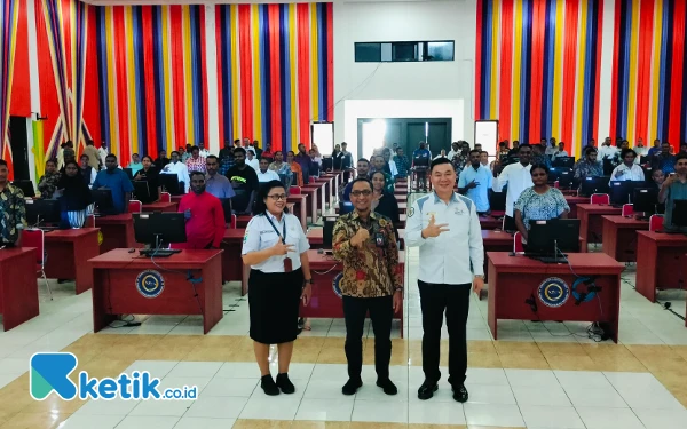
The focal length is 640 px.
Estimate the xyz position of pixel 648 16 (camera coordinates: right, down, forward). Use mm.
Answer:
(8828, -5731, 18438)

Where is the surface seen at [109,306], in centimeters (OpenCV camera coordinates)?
(-217, 85, 591)

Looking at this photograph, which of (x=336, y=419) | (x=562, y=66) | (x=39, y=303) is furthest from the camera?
(x=562, y=66)

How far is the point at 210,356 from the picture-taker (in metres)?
5.14

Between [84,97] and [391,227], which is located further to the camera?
[84,97]

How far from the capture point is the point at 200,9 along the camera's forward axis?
1969cm

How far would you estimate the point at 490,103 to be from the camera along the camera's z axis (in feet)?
63.3

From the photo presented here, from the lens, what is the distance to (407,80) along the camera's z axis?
1925 centimetres

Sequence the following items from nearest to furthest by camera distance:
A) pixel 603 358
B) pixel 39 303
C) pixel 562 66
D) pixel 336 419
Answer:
pixel 336 419
pixel 603 358
pixel 39 303
pixel 562 66

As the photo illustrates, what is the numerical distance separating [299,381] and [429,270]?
1349 mm

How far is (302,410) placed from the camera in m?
4.09

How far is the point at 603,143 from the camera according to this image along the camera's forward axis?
17297 mm

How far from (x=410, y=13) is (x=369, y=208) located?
16.3 meters

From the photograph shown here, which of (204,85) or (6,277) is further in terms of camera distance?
(204,85)

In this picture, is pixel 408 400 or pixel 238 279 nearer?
pixel 408 400

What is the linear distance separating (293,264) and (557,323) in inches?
118

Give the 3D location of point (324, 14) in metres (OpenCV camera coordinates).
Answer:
(-0.58, -6.11, 19.42)

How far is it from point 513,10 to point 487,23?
0.86 m

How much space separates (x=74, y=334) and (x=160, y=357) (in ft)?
3.83

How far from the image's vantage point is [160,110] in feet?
65.9

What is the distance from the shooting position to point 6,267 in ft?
19.0

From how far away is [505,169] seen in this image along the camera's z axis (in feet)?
24.1

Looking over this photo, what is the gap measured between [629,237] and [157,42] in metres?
16.1
